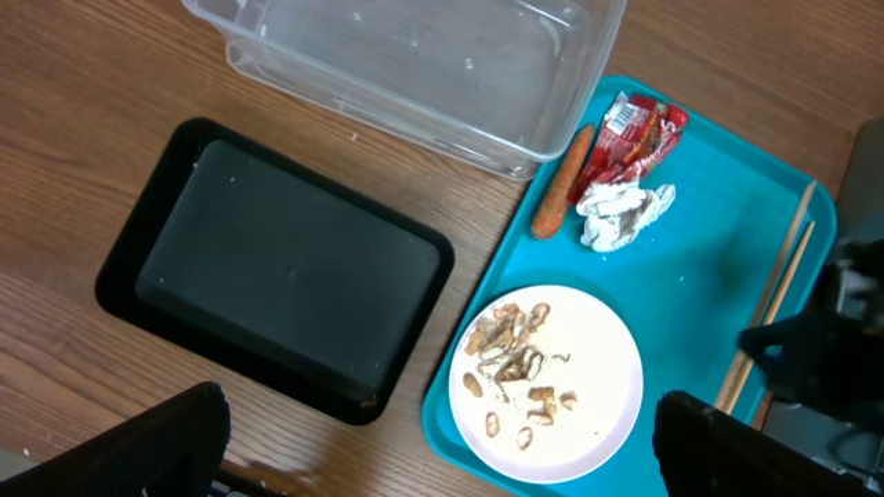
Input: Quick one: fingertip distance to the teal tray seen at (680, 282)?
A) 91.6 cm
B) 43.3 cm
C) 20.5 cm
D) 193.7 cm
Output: B
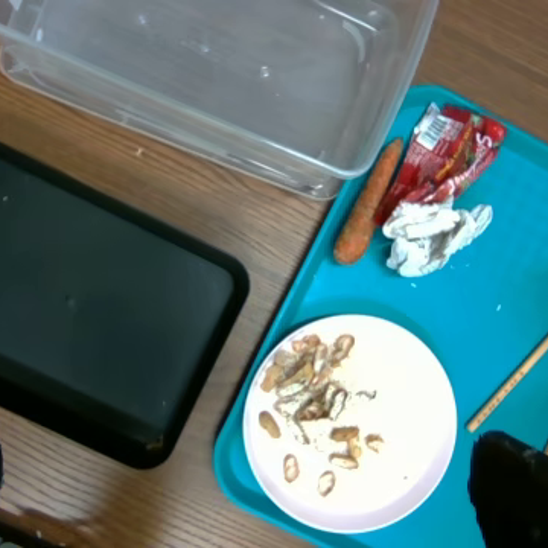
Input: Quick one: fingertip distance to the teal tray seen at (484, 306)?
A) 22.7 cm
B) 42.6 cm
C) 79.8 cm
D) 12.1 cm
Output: B
